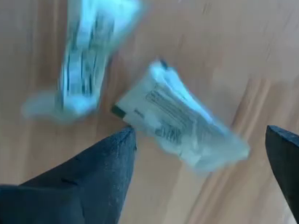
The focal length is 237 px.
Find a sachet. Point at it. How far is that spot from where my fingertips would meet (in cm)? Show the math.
Where the fingertips would meet: pixel (203, 133), depth ≈ 10.9 cm
Sachet: pixel (181, 126), depth ≈ 10.6 cm
Forward = object depth - fingertip depth = 10.6 - 10.9 = -0.3 cm
Right of the fingertips ≈ -1.0 cm
Down from the fingertips ≈ -0.4 cm
Distance = √(forward² + right² + down²) = √((-0.3)² + (-1.0)² + (-0.4)²) = 1.1 cm
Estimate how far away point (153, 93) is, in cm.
10.0
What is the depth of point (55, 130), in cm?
10.2
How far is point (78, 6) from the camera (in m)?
0.09
